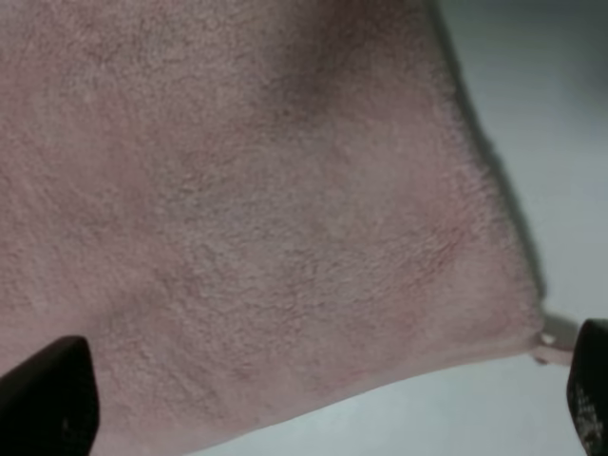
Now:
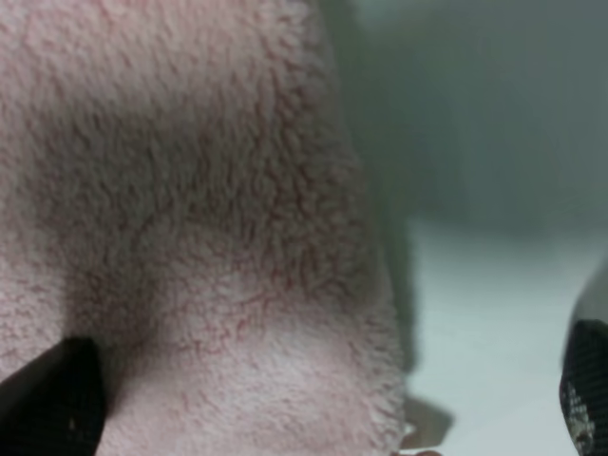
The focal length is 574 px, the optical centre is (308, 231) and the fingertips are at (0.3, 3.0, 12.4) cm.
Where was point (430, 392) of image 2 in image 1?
[562, 310]
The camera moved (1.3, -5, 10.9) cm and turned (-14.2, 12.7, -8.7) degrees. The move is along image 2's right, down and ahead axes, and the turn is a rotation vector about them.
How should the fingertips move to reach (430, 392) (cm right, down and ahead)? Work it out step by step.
Same point in image 1: (562, 310)
Lens distortion: small
With the camera's turn undone = (562, 310) rotated by (14.2, -12.7, 8.7) degrees = (417, 192)
Parallax in y = 192 - 392 = -200 px
Pixels from centre = 192 - 231 = -39 px
Depth = (focal length * move down - pixels from centre * move ahead) / parallax = (574 * (-5) - (-39) * 10.9) / (-200) = (-2870 - (-425.1)) / (-200) = -2444.9 / (-200) = 12.2 cm
Right of the camera = (x - centre x) * depth / focal length = (430 - 308) * 12.2 / 574 = 2.6 cm
Down from the camera = (y - centre y) * depth / focal length = (392 - 231) * 12.2 / 574 = 3.4 cm
Offset = (right, down, depth) - fingertips = (2.6, 3.4, 12.2) - (0.3, 3.0, 12.4) = (2.3, 0.4, -0.2) cm
Between the fingers? maybe
